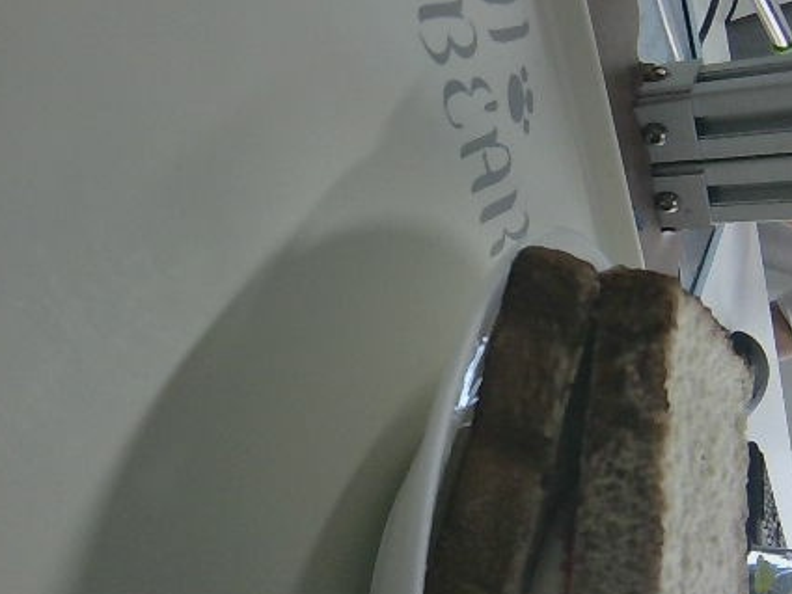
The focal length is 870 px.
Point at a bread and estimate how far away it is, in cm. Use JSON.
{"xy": [507, 479], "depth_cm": 16.2}
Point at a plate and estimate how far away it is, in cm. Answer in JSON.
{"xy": [399, 572], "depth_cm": 15.9}
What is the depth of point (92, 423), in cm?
13.4
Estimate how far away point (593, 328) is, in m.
0.171
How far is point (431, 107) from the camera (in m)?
0.224
